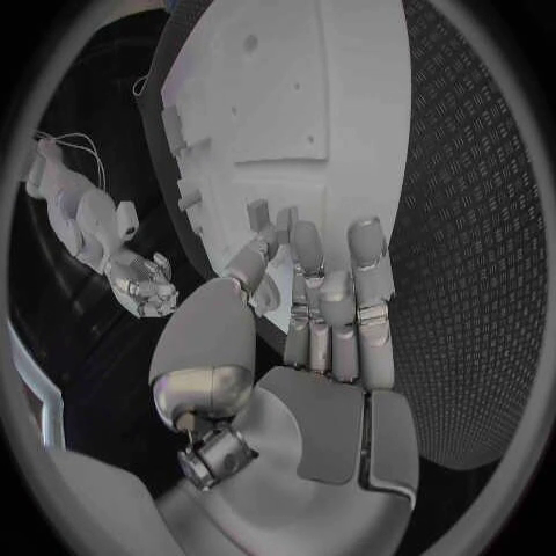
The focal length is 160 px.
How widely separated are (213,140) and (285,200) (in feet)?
0.396

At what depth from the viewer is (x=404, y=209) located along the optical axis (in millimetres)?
78

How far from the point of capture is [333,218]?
113mm

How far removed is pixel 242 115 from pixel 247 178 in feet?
0.170

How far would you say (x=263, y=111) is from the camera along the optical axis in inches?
3.70

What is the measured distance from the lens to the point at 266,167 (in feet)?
0.422

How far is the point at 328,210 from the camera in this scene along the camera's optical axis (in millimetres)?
112

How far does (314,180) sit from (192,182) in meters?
0.213

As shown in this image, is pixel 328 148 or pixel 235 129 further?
pixel 235 129

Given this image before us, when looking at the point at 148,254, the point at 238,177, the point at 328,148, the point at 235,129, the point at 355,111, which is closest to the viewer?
the point at 355,111

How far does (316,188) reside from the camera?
0.339 ft

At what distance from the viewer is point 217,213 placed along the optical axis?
0.727ft

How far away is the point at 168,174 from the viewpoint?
0.341m

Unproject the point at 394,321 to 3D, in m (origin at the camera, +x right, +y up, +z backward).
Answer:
(0.105, -0.032, -0.119)

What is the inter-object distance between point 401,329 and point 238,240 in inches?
8.67

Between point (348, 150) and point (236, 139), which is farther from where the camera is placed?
point (236, 139)

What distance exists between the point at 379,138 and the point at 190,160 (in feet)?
0.887

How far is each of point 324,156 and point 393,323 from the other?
5.04 inches

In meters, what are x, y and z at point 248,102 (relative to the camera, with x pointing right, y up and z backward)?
(-0.026, 0.114, -0.096)

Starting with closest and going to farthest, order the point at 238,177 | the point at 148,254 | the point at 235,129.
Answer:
1. the point at 235,129
2. the point at 238,177
3. the point at 148,254

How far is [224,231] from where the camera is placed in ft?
0.786

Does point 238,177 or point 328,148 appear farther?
point 238,177

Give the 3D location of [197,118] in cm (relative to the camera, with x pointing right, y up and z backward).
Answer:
(-10.2, 15.7, -14.1)
